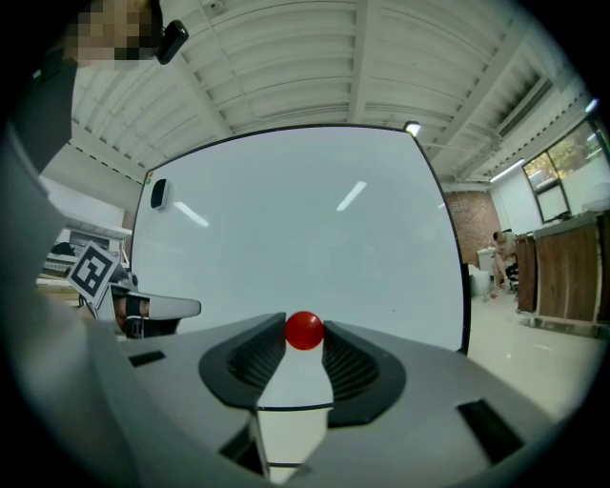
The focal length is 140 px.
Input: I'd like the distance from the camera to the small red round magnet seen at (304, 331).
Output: About 3.9 inches
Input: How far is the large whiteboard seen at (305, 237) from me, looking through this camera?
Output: About 14.4 inches
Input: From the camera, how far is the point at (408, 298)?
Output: About 13.1 inches
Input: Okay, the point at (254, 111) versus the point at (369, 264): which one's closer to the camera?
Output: The point at (369, 264)
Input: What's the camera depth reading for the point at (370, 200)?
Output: About 15.2 inches
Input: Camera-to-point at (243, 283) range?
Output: About 13.4 inches
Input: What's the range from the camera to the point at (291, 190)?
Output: About 15.4 inches
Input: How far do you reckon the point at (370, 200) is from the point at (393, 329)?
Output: About 14.3 inches
